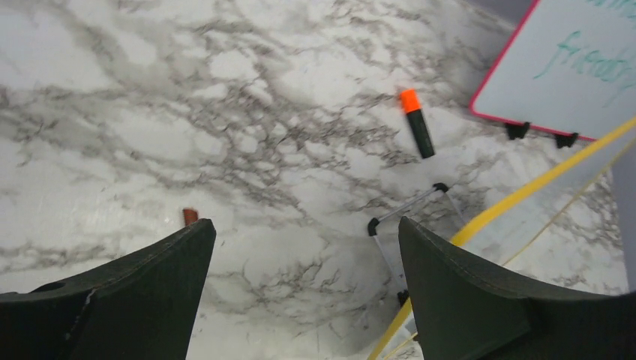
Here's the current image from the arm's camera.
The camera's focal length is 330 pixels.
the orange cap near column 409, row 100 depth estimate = 18.9 in
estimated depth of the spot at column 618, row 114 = 24.5 in
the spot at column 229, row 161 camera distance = 14.5 in
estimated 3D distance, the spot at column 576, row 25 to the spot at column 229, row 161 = 20.6 in
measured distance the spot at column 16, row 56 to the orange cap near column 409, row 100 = 17.9 in
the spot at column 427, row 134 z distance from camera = 19.0 in
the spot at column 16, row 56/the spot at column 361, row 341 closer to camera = the spot at column 16, row 56
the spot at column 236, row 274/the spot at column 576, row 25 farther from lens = the spot at column 576, row 25
